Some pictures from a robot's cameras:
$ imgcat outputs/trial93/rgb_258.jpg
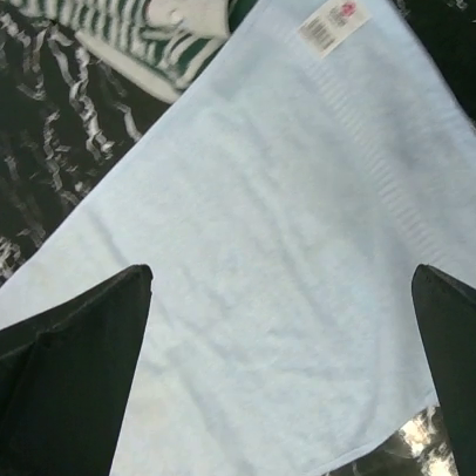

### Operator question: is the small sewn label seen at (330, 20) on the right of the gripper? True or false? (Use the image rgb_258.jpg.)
true

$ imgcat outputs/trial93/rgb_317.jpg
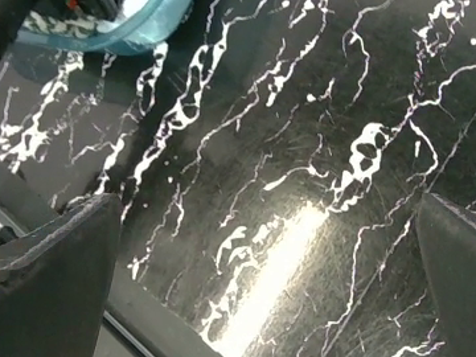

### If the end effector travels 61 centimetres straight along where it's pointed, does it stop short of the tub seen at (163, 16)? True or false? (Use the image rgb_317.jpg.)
false

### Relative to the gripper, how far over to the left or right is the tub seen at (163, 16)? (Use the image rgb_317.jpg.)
Around 8.6 centimetres left.

